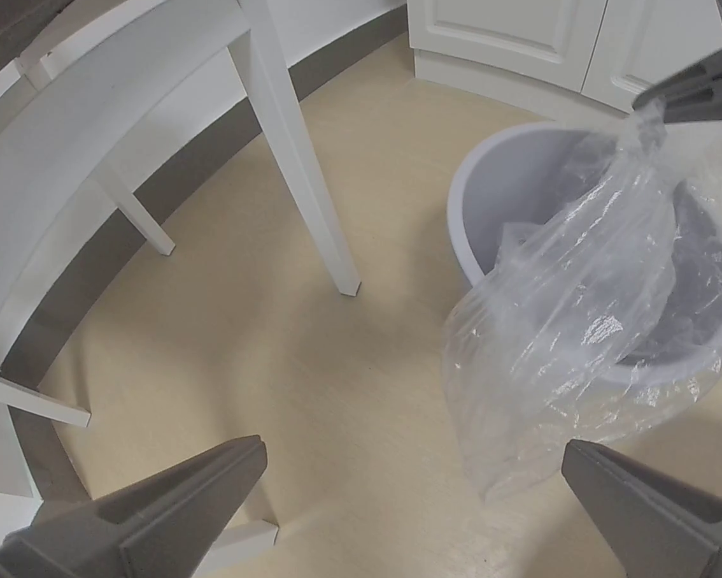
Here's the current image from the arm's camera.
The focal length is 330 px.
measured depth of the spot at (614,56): 39.1 cm
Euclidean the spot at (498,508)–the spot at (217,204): 65.7 cm
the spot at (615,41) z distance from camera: 36.9 cm
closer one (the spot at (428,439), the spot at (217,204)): the spot at (428,439)
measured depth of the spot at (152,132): 55.0 cm
